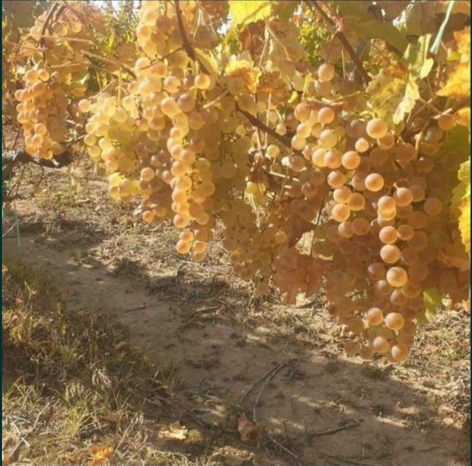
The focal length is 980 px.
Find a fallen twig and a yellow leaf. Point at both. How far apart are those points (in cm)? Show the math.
Fallen twig: pixel (266, 383), depth ~ 220.0 cm
Yellow leaf: pixel (463, 204), depth ~ 75.3 cm
Offset in the image plane ~ 37.4 cm
Depth offset = 220.0 - 75.3 = 144.7 cm
Straight-line distance = sqrt(offset in the image plane**2 + depth offset**2) = sqrt(37.4**2 + 144.7**2) = 149.5 cm
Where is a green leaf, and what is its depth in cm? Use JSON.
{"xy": [393, 94], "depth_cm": 83.0}
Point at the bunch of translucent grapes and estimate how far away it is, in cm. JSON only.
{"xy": [386, 233], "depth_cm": 82.5}
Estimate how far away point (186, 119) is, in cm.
86.4
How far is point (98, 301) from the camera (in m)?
2.66
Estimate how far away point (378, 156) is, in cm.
82.6
